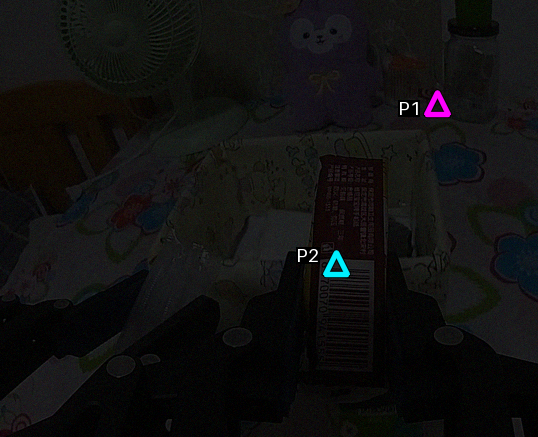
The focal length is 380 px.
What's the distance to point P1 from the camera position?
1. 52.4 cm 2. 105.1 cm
1. 52.4 cm
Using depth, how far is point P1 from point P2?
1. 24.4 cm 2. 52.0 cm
2. 52.0 cm
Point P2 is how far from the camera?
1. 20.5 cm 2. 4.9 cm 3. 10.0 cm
3. 10.0 cm
